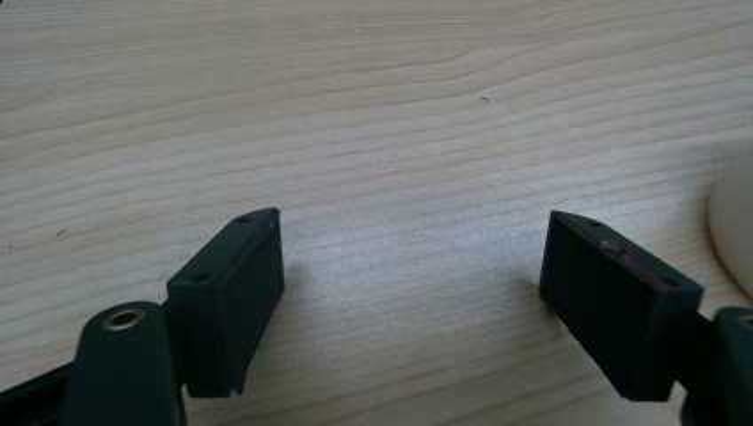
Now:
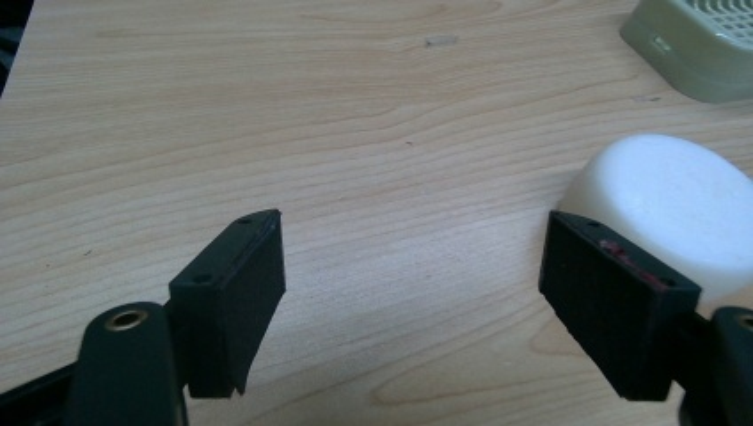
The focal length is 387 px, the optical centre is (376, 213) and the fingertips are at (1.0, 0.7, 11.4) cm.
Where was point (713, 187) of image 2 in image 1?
out of view
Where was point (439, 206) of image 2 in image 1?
[528, 188]
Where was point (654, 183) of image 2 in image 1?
out of view
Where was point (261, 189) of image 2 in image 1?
[286, 155]
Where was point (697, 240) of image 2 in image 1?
out of view
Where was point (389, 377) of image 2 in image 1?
out of view
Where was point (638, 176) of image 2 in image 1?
out of view
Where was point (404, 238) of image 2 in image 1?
[477, 231]
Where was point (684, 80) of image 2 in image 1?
out of view
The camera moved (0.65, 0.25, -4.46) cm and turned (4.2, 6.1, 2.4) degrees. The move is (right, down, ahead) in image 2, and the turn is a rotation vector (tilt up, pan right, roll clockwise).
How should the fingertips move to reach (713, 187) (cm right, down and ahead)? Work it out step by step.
Same point in image 1: out of view, so can't triangulate
Depth ≈ 13.8 cm
Right of the camera = (x − centre x) × depth / focal length = (713 − 376) × 13.8 / 387 = 12.0 cm
Down from the camera = (y − centre y) × depth / focal length = (187 − 213) × 13.8 / 387 = -0.9 cm
Offset = (right, down, depth) − fingertips = (12.0, -0.9, 13.8) − (1.0, 0.7, 11.4) = (11.0, -1.6, 2.4) cm
Between the fingers? no
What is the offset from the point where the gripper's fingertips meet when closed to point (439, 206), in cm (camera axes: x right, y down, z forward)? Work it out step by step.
Same point in image 1: (528, 188)
Lens distortion: small
With the camera's turn undone = (528, 188) rotated by (-4.2, -6.1, -2.4) degrees = (481, 212)
Shift in x = 481 − 439 = 42 px
Pixels from centre = 481 − 376 = 105 px
Depth = (focal length × move right − pixels from centre × move ahead) / shift = (387 × 0.65 − 105 × (-4.46)) / 42 = (251.55 − (-468.3)) / 42 = 719.85 / 42 = 17.1 cm
Right of the camera = (x − centre x) × depth / focal length = (439 − 376) × 17.1 / 387 = 2.8 cm
Down from the camera = (y − centre y) × depth / focal length = (206 − 213) × 17.1 / 387 = -0.3 cm
Offset = (right, down, depth) − fingertips = (2.8, -0.3, 17.1) − (1.0, 0.7, 11.4) = (1.8, -1.0, 5.7) cm
Between the fingers? no
